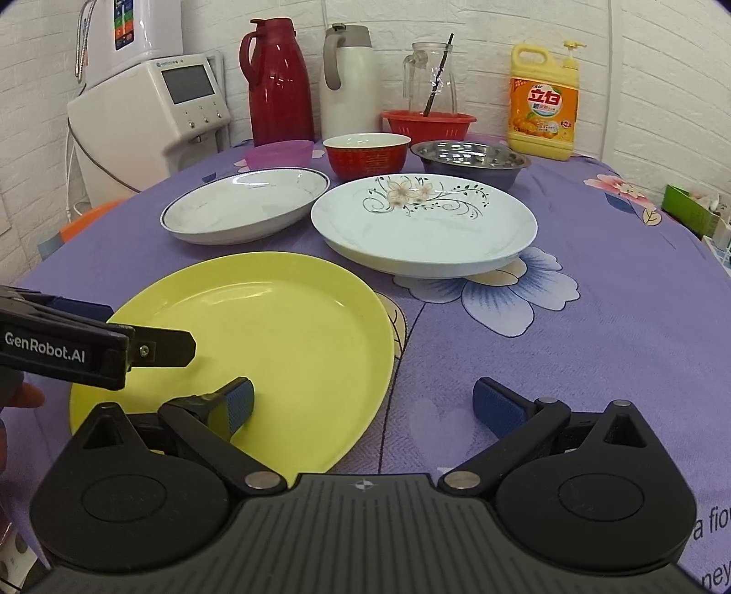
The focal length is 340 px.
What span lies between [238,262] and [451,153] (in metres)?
0.316

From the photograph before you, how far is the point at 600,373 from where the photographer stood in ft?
0.502

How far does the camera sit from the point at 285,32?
1.731 ft

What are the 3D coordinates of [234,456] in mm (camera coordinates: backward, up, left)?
(-63, -33, 28)

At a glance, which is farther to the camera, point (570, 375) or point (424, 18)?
point (424, 18)

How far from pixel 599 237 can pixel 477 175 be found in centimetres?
14.5

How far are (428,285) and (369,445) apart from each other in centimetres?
12.2

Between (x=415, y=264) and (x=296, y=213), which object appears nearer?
(x=415, y=264)

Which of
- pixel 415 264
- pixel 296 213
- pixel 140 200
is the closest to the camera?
pixel 415 264

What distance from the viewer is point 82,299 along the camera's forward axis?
0.757ft

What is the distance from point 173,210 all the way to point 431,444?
32.8 cm

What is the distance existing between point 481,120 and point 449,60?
20.0 cm

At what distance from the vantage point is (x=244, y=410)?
0.132 metres

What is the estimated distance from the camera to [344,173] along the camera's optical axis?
0.383 metres

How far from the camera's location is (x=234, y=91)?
73.3 cm

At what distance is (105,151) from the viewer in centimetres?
63.8

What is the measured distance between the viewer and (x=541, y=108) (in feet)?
1.713

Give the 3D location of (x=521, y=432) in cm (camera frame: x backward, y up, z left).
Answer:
(-7.1, -3.2, -3.7)

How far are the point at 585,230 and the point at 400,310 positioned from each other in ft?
0.774

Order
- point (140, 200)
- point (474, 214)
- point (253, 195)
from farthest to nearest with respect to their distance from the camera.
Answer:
point (140, 200), point (253, 195), point (474, 214)

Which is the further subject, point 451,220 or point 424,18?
point 424,18

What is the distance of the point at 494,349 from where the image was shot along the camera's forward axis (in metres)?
0.176

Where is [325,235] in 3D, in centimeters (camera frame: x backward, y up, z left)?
(-22.3, 4.2, 2.7)
